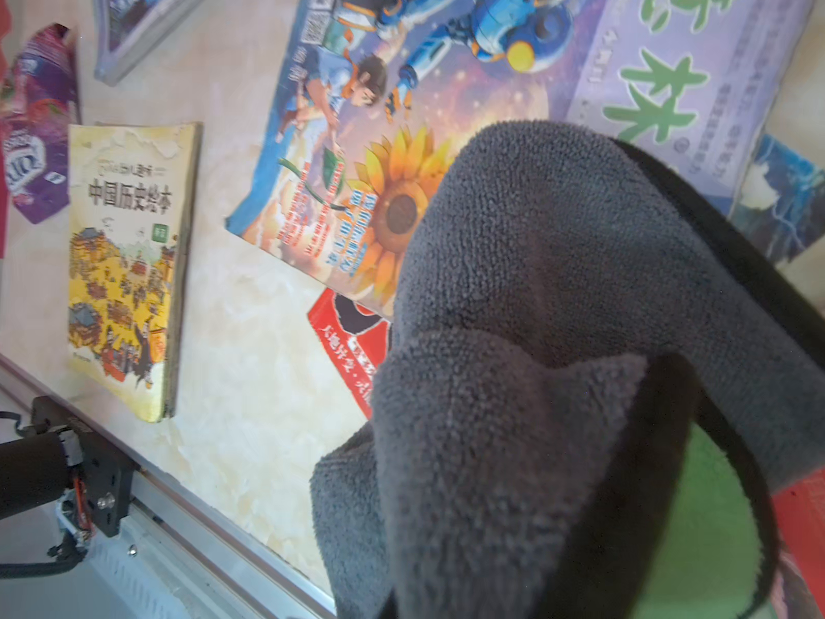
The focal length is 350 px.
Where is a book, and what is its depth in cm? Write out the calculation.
Location: (131, 166)
Endpoints: (133, 411), (134, 127)
Span in the image = √((134 − 133)² + (411 − 127)²) = 284 px
True span ≈ 24.0 cm
Distance from the camera = focal length × true span ÷ span in the image = 350 × 24.0 ÷ 284 = 29.6 cm
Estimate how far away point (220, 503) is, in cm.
26.9
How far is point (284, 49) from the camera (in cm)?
23.9
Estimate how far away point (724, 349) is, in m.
0.098
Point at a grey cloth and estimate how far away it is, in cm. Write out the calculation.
Location: (592, 259)
Endpoints: (315, 470), (721, 263)
Span in the image = √((721 − 315)² + (470 − 263)²) = 456 px
True span ≈ 12.9 cm
Distance from the camera = focal length × true span ÷ span in the image = 350 × 12.9 ÷ 456 = 9.9 cm
